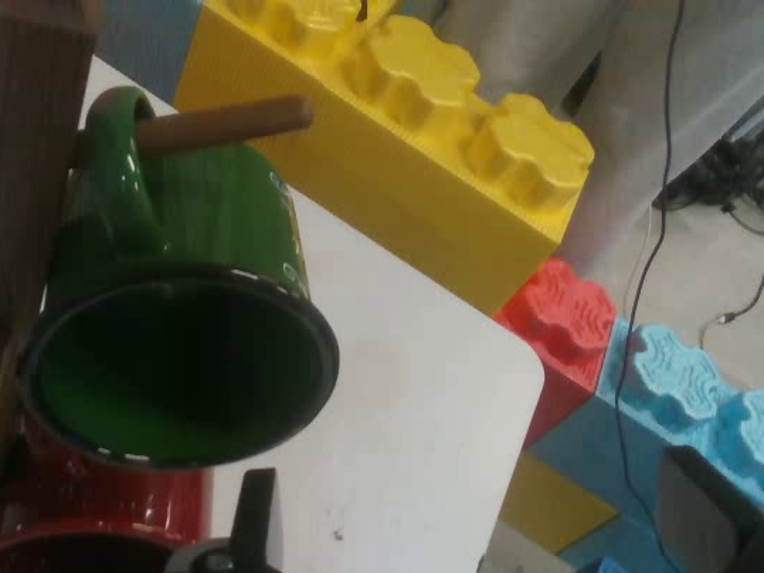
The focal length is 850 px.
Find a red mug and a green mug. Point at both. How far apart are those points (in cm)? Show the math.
Red mug: pixel (75, 518), depth ≈ 30.7 cm
Green mug: pixel (183, 351), depth ≈ 31.0 cm
Offset across the image ≈ 7.1 cm
Depth offset = 31.0 - 30.7 = 0.3 cm
Distance = √(offset across the image² + depth offset²) = √(7.1² + 0.3²) = 7.1 cm
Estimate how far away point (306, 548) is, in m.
0.472
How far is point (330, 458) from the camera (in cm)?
51.2
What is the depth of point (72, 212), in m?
0.243
